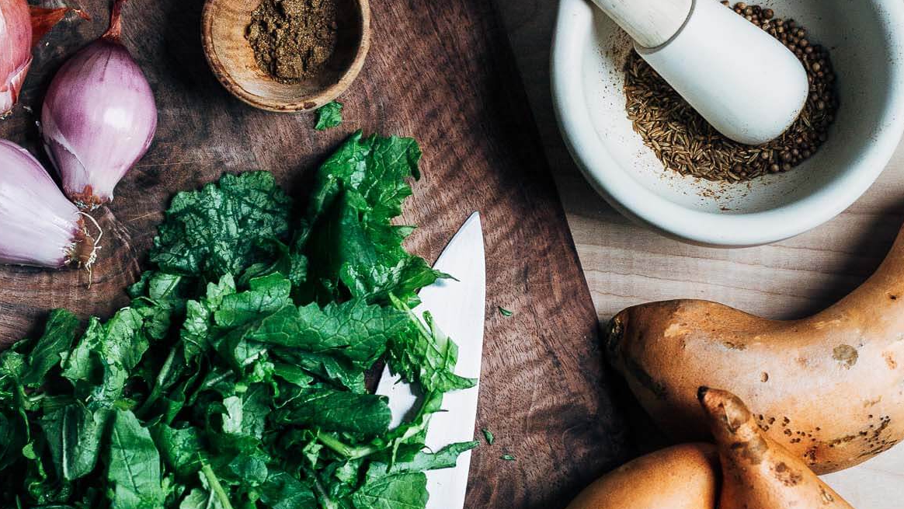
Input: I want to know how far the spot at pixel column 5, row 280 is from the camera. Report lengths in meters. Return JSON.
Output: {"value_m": 0.493}
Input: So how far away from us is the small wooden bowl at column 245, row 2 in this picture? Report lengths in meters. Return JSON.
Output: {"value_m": 0.481}
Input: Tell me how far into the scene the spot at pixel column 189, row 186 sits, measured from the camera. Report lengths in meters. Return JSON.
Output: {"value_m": 0.495}
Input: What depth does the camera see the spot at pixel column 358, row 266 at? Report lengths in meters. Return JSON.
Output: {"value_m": 0.460}
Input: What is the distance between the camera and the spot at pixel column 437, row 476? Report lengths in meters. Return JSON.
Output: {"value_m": 0.476}
